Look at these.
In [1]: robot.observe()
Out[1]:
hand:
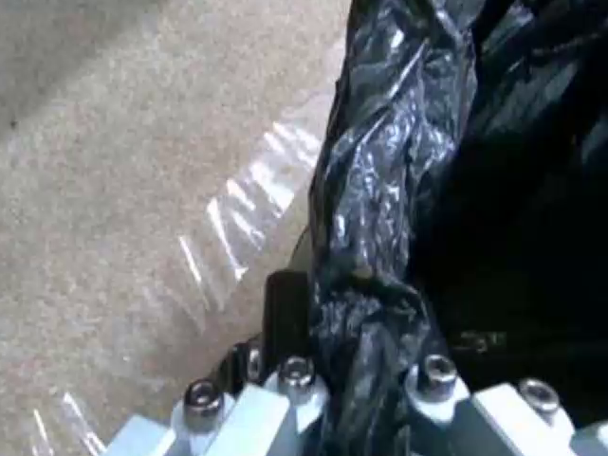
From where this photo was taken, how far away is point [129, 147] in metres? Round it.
Depth: 0.37 m.

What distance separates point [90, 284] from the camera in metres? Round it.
That's 0.33 m.

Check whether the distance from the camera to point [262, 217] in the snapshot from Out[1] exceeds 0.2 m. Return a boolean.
true

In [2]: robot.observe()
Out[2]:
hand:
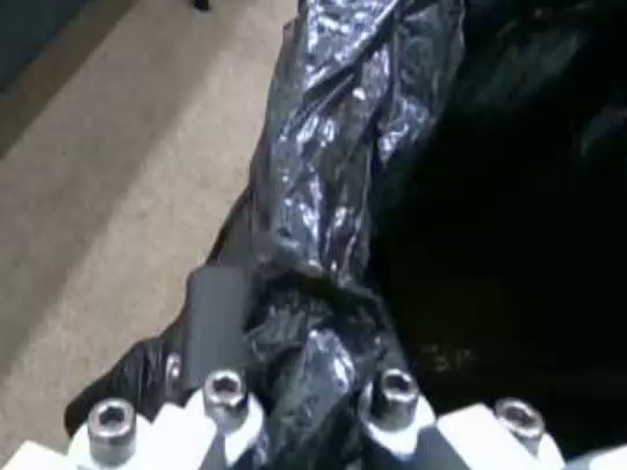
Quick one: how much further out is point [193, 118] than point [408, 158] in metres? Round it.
My estimate is 0.64 m.

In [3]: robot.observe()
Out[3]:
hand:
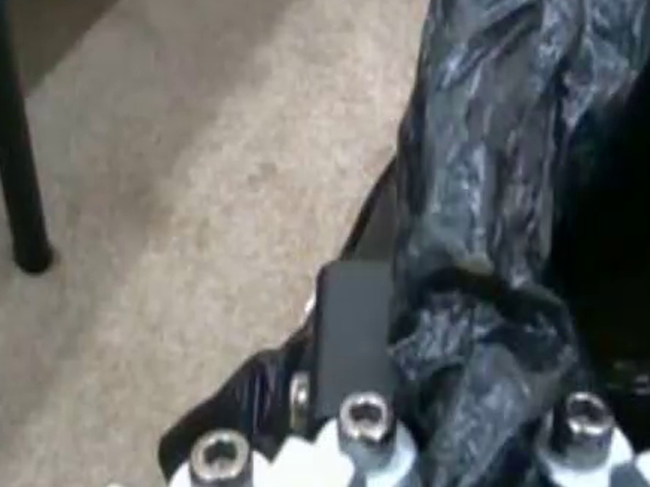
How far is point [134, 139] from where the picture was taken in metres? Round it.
About 0.65 m from the camera.

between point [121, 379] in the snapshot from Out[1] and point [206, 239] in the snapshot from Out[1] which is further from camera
Point [206, 239] in the snapshot from Out[1] is further away.

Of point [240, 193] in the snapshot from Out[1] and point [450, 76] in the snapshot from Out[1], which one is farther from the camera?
Point [240, 193] in the snapshot from Out[1] is further.

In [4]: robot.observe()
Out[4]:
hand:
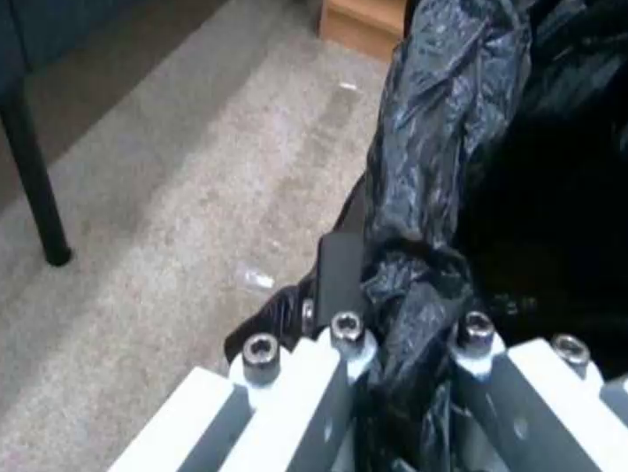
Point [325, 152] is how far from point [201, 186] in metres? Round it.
They're about 0.20 m apart.

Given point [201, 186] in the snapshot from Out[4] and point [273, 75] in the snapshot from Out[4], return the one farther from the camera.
Point [273, 75] in the snapshot from Out[4] is farther.

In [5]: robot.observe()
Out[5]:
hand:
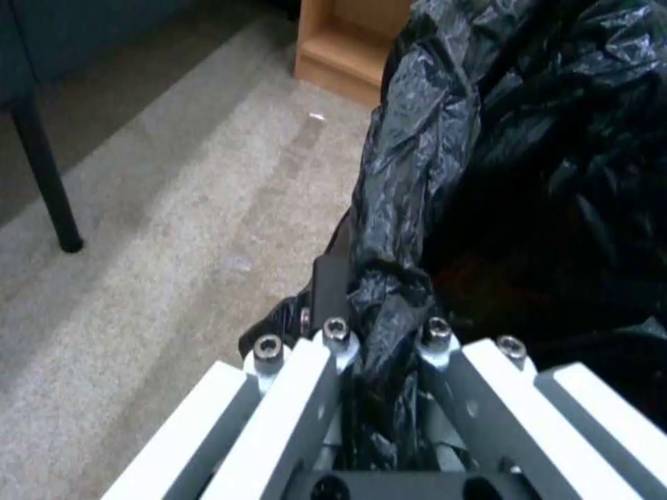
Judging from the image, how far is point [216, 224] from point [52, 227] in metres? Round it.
0.24 m or so.

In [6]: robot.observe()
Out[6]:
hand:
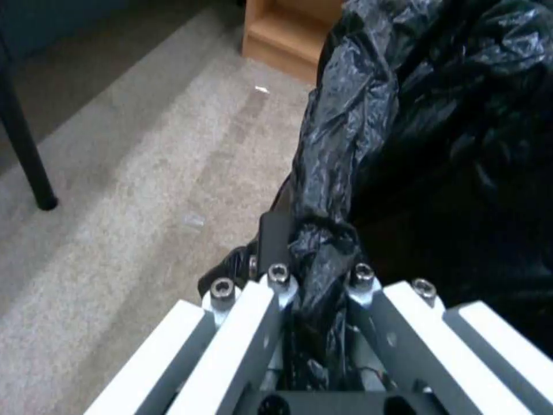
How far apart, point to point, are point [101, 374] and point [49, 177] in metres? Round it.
Roughly 0.31 m in a straight line.

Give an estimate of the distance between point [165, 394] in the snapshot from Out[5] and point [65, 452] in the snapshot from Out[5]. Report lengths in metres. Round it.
Looks like 0.10 m.

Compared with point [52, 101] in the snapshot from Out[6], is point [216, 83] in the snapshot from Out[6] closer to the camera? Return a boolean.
false

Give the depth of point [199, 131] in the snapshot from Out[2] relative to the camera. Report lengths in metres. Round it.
That's 0.77 m.

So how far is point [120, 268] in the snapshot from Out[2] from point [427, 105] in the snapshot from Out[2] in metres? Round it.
0.52 m or so.

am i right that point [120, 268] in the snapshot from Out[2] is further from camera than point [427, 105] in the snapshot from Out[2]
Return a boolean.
true

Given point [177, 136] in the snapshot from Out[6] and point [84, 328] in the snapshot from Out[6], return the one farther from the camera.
Point [177, 136] in the snapshot from Out[6], I'd say.

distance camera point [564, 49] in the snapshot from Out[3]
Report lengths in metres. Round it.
0.13 m, roughly.

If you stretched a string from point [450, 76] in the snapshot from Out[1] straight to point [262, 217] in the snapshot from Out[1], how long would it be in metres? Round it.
0.27 m

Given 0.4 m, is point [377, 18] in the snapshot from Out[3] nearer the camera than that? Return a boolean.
false

